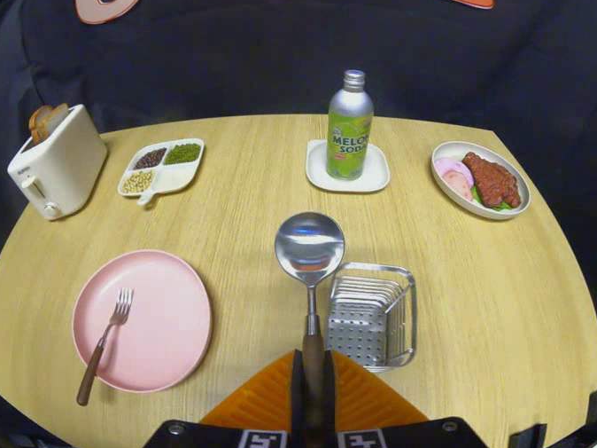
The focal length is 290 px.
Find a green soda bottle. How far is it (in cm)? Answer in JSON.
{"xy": [350, 126], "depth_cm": 34.8}
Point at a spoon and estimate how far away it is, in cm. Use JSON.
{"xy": [311, 248], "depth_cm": 18.1}
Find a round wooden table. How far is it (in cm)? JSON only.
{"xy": [501, 303], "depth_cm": 31.1}
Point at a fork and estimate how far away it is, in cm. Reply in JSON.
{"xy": [104, 341], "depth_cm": 25.5}
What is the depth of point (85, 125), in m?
0.416
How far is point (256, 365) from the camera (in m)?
0.280
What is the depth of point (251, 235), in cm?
39.0
